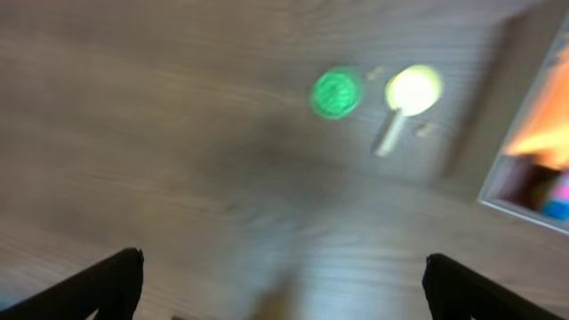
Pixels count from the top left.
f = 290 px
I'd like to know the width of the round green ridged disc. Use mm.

roughly 66 millimetres

